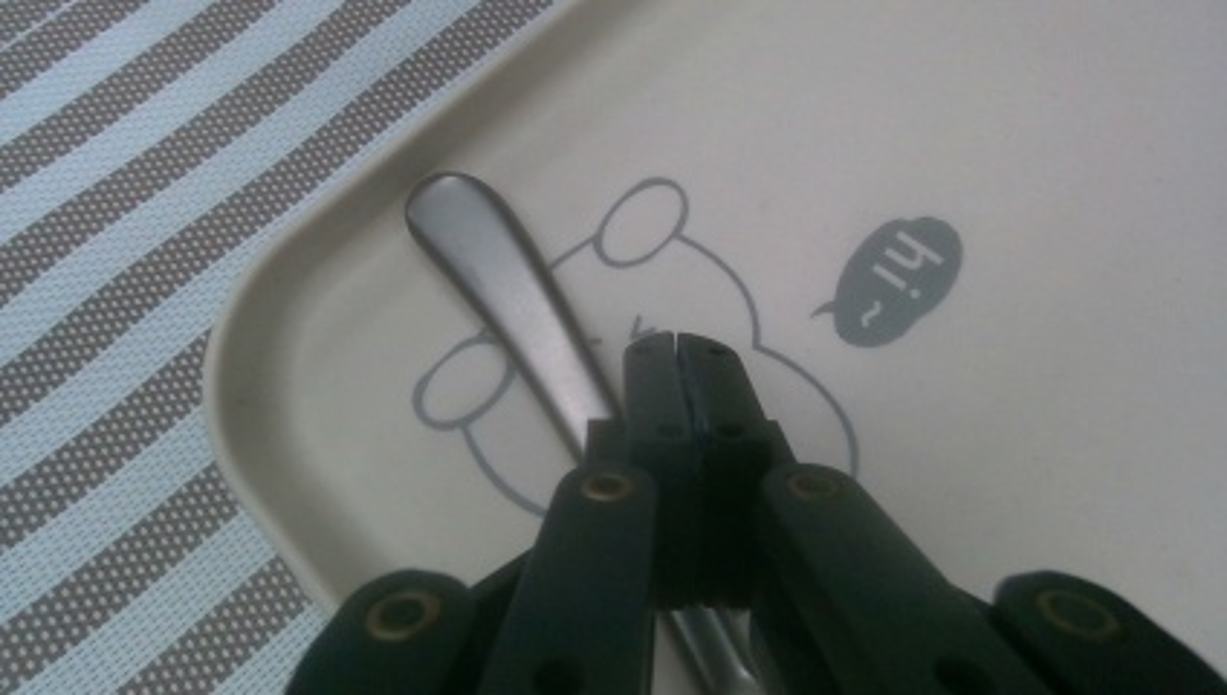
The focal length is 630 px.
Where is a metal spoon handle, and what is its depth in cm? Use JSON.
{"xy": [467, 230], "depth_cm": 12.3}
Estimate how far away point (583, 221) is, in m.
0.13
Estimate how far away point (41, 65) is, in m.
0.14
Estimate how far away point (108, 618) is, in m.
0.11
